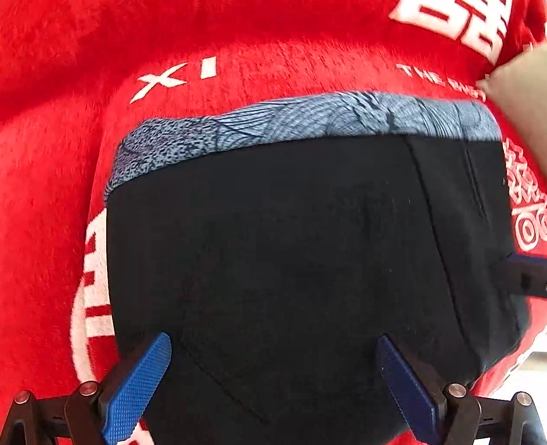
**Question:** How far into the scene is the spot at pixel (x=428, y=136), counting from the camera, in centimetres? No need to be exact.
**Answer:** Approx. 14 cm.

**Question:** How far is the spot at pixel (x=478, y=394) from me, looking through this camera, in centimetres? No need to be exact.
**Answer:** Approx. 15 cm.

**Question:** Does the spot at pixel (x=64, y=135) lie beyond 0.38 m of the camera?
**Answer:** Nope.

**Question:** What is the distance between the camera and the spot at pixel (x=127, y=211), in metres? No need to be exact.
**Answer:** Approx. 0.11 m.

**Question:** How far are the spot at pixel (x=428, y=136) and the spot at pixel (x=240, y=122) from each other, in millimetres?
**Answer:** Approx. 112 mm.

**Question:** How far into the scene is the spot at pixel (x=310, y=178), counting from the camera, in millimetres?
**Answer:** Approx. 122 mm.

